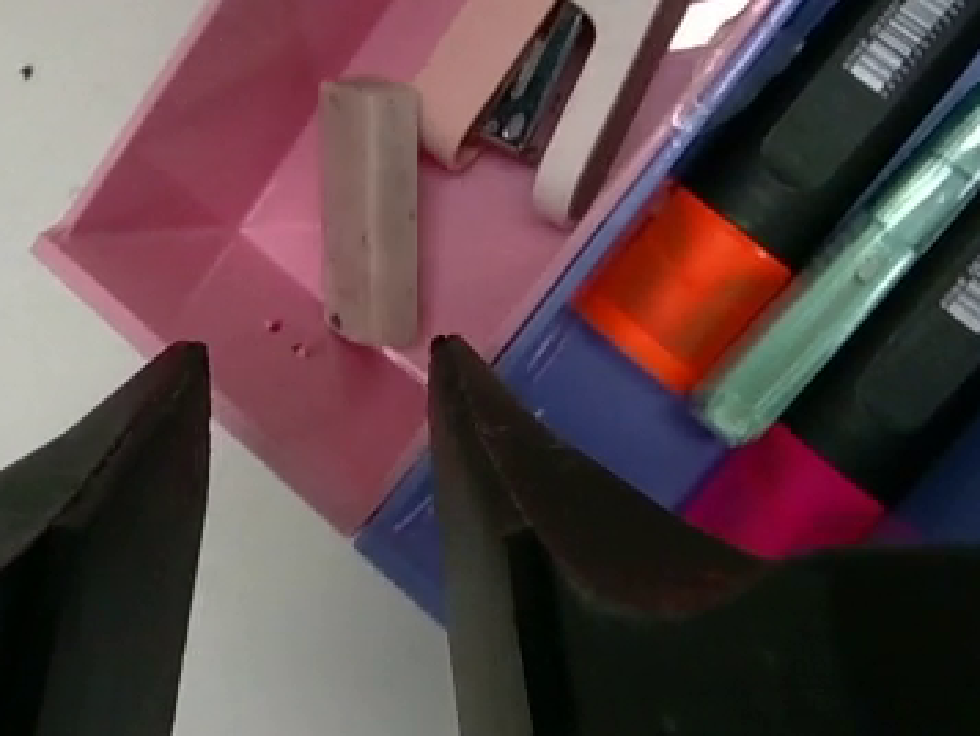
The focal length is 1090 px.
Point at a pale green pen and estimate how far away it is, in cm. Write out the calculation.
Pixel: (874, 256)
Edge pixels: (846, 232), (898, 280)
Size in the image = √((898 − 846)² + (280 − 232)²) = 71 px
Actual size ≈ 1.2 cm
Distance = focal length × actual size ÷ size in the image = 1090 × 1.2 ÷ 71 = 18.4 cm
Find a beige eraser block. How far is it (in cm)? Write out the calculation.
Pixel: (371, 207)
Edge pixels: (369, 78), (369, 344)
Size in the image = 344 − 78 = 266 px
Actual size ≈ 5.4 cm
Distance = focal length × actual size ÷ size in the image = 1090 × 5.4 ÷ 266 = 22.1 cm
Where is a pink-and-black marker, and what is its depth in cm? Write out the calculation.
Pixel: (956, 352)
Edge pixels: (874, 313), (974, 407)
Size in the image = √((974 − 874)² + (407 − 313)²) = 137 px
Actual size ≈ 2.3 cm
Distance = focal length × actual size ÷ size in the image = 1090 × 2.3 ÷ 137 = 18.3 cm
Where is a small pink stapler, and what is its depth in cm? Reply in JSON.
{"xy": [572, 37], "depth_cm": 20.8}
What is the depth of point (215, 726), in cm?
26.0
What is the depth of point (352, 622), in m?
0.249
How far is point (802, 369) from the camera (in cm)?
19.1
